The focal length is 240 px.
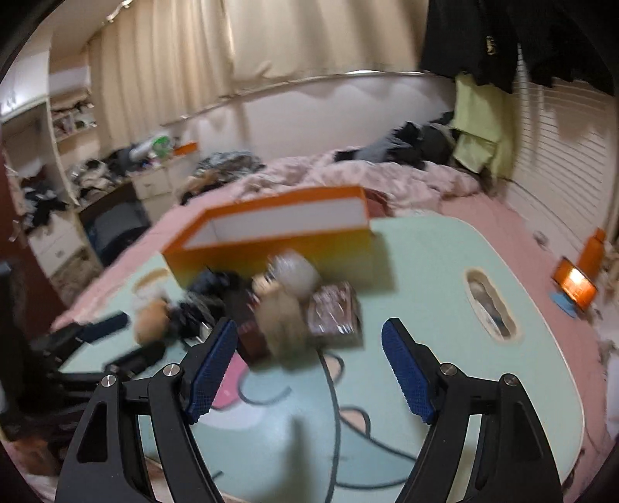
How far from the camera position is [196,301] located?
0.693 ft

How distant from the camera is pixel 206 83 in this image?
3.615ft

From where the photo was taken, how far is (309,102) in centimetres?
115.3

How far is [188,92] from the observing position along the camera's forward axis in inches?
44.93

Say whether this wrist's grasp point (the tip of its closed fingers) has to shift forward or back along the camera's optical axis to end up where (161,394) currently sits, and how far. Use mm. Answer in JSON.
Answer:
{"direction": "back", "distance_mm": 74}

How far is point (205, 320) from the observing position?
8.19 inches

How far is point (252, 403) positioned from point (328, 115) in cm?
139.8

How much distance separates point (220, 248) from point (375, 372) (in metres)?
0.188

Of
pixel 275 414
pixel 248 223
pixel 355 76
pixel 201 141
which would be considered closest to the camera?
pixel 275 414

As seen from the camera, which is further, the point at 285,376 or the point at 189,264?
the point at 189,264

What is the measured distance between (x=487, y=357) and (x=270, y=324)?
0.187 meters

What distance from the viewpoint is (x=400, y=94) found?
1014 mm

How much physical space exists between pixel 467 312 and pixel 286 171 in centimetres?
91.7

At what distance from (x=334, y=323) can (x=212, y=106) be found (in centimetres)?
158.3

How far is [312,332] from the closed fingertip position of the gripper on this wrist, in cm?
6.0

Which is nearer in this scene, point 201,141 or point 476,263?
point 476,263

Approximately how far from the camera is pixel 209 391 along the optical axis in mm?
72

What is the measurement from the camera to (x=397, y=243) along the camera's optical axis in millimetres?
308

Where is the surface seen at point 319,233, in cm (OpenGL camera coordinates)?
(1.1, 2.4, -21.9)

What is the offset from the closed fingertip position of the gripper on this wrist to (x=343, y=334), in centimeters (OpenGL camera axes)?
(2.7, -2.4, -5.5)

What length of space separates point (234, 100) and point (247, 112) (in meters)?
0.132

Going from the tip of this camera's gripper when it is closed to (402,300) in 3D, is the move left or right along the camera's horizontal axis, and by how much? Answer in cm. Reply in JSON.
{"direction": "right", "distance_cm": 9.2}

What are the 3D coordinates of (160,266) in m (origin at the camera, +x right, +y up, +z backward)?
(-0.250, -0.011, -0.347)

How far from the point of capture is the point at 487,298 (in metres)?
0.198

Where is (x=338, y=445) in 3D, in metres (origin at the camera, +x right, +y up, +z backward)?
(0.019, -0.118, -0.116)

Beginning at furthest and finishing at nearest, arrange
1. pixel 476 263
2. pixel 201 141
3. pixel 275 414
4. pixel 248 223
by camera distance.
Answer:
pixel 201 141
pixel 248 223
pixel 476 263
pixel 275 414

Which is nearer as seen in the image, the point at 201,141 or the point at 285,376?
the point at 285,376
